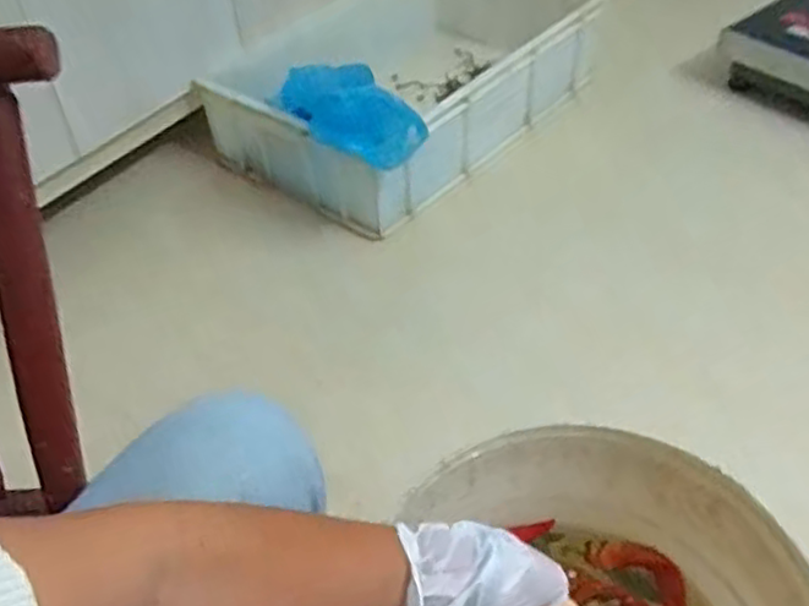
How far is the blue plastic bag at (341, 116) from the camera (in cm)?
120.6
